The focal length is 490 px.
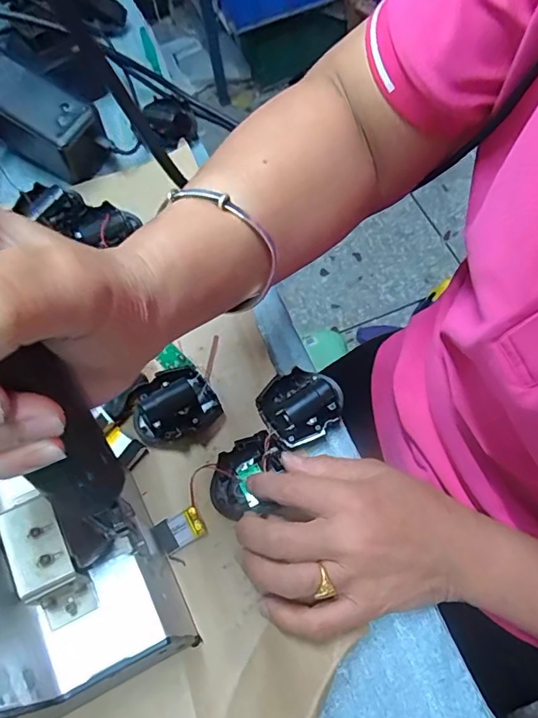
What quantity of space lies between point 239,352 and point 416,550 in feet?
0.646

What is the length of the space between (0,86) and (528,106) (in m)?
0.424

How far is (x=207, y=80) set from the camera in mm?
1666

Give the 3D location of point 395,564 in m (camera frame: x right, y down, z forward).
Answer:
(0.073, 0.120, 0.258)

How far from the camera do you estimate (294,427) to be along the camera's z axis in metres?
0.336

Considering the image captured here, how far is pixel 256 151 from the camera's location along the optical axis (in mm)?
284

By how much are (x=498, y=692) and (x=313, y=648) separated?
0.280 meters

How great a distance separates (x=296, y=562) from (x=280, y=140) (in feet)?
0.769

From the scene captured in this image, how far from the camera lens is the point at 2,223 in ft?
0.561

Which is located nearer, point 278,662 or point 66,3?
point 278,662

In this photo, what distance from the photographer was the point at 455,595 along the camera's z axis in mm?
270

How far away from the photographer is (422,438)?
39.7 centimetres

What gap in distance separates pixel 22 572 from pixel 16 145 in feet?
1.416

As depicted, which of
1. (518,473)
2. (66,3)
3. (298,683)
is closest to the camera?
(298,683)

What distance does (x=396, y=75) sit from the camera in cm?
28.5

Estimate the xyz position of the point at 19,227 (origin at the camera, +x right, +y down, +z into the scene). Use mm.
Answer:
(-80, -39, 173)

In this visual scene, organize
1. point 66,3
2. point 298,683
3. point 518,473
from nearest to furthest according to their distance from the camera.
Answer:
point 298,683, point 518,473, point 66,3

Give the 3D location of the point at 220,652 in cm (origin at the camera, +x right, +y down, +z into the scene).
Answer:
(-2.9, 18.2, 27.6)

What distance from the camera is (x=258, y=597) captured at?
289mm

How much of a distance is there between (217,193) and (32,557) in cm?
19.3

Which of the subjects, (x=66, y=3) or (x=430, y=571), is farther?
(x=66, y=3)

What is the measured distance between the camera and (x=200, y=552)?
0.310m
